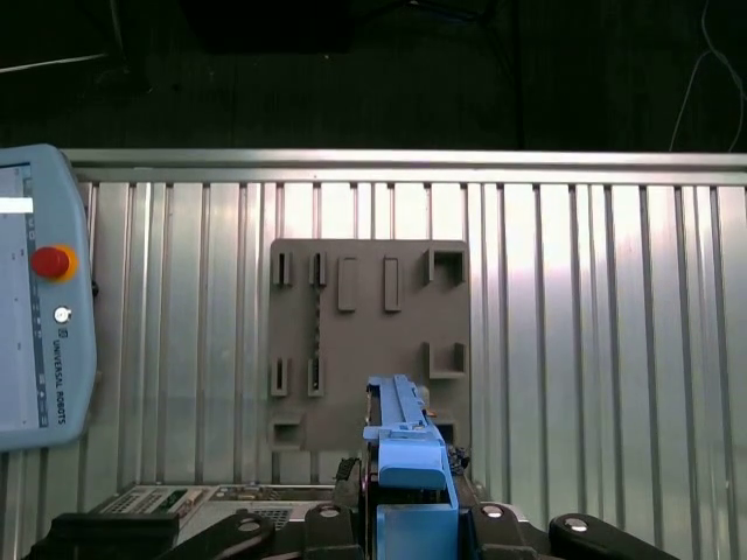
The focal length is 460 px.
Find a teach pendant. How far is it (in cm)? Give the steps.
Pixel: (41, 303)
Edges: (48, 145), (48, 446)
Size in the image = 446 − 145 = 301 px
Actual size ≈ 29.1 cm
Depth = focal length × actual size ÷ size in the image = 460 × 29.1 ÷ 301 = 44.5 cm
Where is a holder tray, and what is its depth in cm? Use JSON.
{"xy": [368, 338], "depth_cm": 47.5}
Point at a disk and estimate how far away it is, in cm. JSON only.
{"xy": [404, 432], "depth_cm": 14.6}
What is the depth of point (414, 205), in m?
0.497
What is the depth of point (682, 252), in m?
0.501
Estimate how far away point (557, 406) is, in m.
0.485
